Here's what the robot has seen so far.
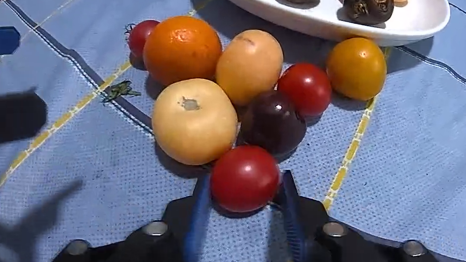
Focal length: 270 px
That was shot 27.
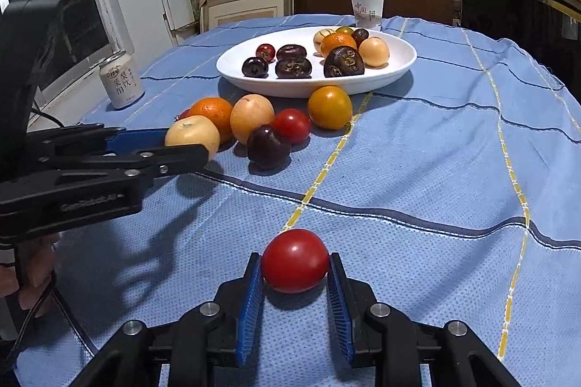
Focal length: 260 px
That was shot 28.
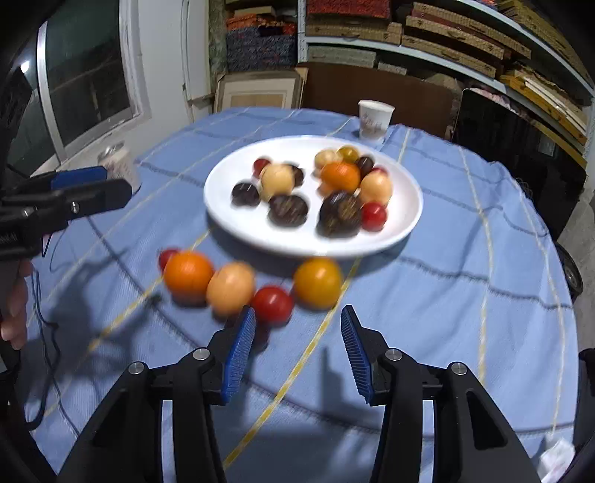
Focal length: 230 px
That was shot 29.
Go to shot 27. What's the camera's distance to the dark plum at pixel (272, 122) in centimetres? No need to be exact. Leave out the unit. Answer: 12
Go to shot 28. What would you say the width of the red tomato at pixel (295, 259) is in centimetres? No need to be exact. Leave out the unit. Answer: 3
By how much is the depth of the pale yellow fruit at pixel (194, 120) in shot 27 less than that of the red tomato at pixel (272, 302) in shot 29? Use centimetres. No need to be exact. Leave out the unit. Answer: 4
